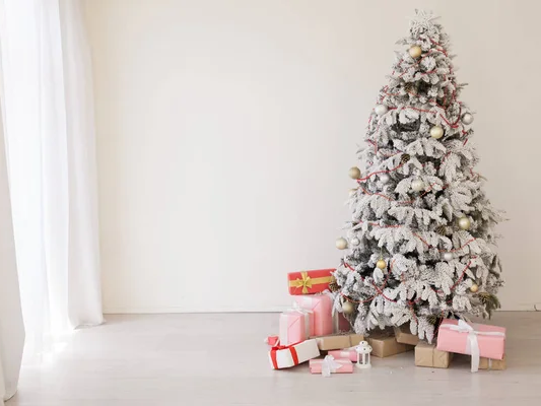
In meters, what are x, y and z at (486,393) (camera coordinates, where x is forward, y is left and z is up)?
(2.45, -0.89, -0.78)

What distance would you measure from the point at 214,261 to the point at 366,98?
1419 millimetres

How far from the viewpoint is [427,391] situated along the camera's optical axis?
248cm

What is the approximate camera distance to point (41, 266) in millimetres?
2948

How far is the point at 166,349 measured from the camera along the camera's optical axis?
3112 millimetres

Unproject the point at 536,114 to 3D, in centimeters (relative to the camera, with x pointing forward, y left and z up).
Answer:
(367, -164, 55)

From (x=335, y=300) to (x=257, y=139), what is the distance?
1274 mm

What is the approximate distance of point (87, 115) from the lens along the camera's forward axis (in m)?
3.69

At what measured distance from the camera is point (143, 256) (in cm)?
390

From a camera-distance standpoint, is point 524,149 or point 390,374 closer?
point 390,374

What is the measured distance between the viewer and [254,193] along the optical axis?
3836 millimetres

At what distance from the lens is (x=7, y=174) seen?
250 centimetres

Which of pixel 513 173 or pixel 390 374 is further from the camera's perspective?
pixel 513 173

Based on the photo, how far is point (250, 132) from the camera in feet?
12.5

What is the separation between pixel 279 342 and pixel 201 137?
1.46 meters

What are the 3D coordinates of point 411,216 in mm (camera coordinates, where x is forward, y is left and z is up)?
(2842, -672, -65)

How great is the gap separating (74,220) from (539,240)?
2844mm

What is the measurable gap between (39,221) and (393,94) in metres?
1.87

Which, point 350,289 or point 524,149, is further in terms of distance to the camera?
point 524,149

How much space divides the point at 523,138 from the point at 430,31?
118 centimetres

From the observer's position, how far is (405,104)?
2.93 metres
